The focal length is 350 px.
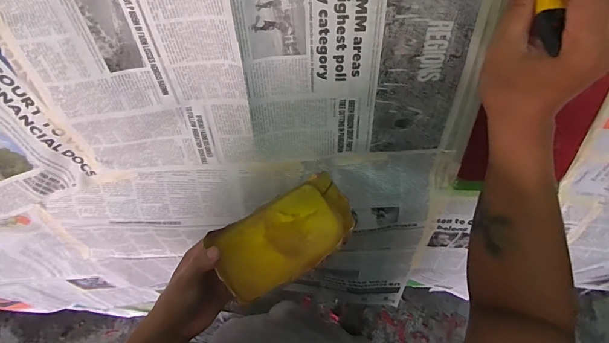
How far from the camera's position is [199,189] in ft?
1.731

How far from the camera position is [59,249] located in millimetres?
654

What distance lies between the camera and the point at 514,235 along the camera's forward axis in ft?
1.154

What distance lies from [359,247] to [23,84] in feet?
1.765

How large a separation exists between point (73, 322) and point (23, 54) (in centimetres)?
146.2

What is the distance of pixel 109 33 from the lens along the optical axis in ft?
1.272

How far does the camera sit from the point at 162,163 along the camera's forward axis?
51.4 cm

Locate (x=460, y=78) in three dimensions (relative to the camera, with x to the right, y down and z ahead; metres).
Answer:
(0.187, -0.112, 0.422)

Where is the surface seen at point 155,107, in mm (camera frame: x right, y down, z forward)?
(-190, -82, 448)

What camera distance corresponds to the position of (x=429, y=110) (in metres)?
0.457

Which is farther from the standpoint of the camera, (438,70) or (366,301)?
(366,301)

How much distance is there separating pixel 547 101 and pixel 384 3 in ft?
0.600

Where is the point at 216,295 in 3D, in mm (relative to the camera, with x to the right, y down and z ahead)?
(-117, 165, 468)

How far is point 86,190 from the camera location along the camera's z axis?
1.767ft

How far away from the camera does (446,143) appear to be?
0.501 meters

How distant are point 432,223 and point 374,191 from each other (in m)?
0.129

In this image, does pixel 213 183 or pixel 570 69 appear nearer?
pixel 570 69

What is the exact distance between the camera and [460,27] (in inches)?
15.03

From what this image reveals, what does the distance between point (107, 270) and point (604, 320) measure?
196.3 centimetres

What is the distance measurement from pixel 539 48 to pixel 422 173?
0.291 m

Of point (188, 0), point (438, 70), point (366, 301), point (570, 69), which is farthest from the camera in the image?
point (366, 301)

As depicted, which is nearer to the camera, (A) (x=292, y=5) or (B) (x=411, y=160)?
(A) (x=292, y=5)

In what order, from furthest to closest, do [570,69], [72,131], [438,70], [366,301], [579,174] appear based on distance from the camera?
[366,301] > [579,174] > [72,131] > [438,70] > [570,69]
